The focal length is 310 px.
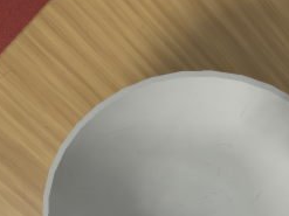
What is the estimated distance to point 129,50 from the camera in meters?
0.196

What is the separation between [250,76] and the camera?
186 millimetres

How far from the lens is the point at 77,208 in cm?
19.7

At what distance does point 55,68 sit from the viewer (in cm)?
20.5

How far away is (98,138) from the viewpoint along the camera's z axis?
0.185 m

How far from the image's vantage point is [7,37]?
113.8 centimetres

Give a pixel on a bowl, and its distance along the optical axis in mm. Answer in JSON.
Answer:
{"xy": [198, 189], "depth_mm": 202}

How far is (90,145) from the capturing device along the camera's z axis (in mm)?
185

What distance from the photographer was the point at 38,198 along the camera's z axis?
0.225 meters
